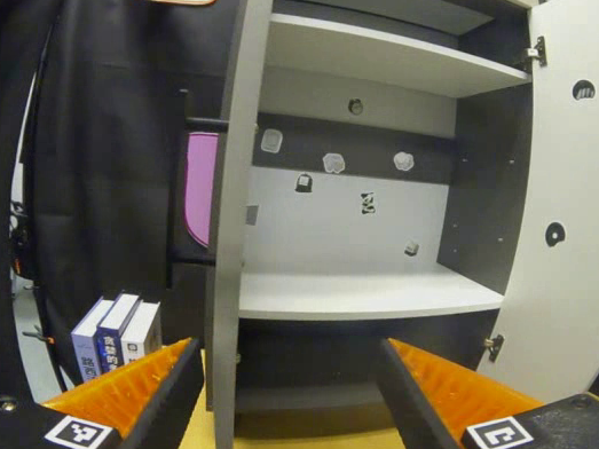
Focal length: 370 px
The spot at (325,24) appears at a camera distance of 17 in.
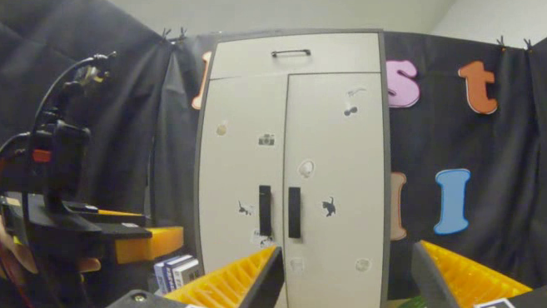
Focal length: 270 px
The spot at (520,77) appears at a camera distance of 30 in.
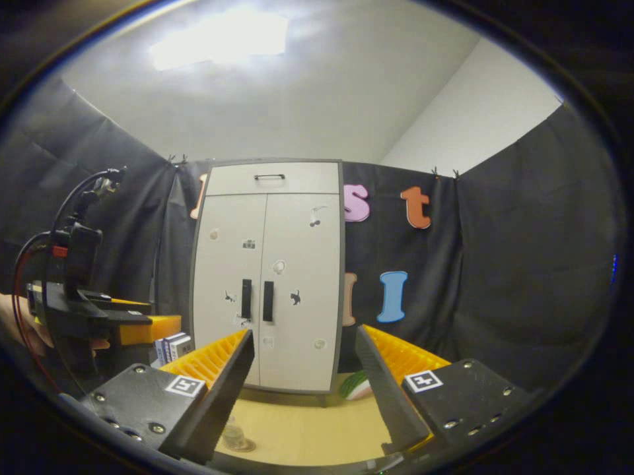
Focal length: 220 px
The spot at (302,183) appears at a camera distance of 30 in.
